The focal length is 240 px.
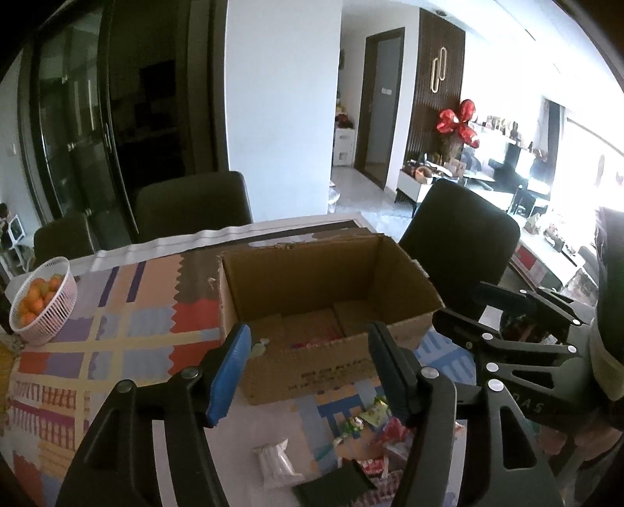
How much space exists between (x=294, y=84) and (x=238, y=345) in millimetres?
1317

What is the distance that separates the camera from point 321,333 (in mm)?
366

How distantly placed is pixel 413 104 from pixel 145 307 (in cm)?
259.8

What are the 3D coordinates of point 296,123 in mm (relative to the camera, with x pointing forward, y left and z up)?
(1136, 68, 768)

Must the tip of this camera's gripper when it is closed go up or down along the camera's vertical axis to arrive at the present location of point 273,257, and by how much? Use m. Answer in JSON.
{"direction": "up", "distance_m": 0.044}

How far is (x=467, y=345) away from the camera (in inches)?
4.51

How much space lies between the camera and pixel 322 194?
1472mm

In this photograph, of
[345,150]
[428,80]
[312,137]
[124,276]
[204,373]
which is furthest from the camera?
[345,150]

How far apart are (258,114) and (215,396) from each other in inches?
51.33

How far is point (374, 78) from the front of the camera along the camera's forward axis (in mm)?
2501

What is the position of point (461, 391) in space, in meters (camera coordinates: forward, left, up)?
(0.065, -0.056, -0.046)

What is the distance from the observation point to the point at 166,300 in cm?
40.8

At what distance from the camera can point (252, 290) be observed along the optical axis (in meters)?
0.329

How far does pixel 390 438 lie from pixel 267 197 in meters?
1.350

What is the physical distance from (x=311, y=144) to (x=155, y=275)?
1110mm

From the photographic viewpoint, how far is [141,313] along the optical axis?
37.5 centimetres

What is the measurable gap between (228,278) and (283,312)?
0.384ft

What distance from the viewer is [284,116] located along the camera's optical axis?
3.587 ft

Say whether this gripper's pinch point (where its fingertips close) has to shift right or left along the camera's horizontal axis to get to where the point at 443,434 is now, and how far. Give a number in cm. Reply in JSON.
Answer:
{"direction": "right", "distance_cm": 3.8}

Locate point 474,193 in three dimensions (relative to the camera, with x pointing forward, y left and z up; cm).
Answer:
(62.0, -53.8, 23.5)

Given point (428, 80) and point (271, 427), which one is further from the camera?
point (428, 80)

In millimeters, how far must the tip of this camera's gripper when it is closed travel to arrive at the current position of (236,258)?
185

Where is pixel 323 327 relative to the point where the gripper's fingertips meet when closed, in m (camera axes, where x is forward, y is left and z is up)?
(0.244, -0.024, -0.065)

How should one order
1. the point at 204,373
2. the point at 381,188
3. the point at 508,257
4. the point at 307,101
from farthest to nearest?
the point at 381,188 → the point at 307,101 → the point at 508,257 → the point at 204,373

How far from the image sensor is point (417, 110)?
1.868 m

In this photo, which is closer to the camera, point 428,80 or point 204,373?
point 204,373

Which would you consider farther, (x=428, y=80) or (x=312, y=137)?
(x=428, y=80)
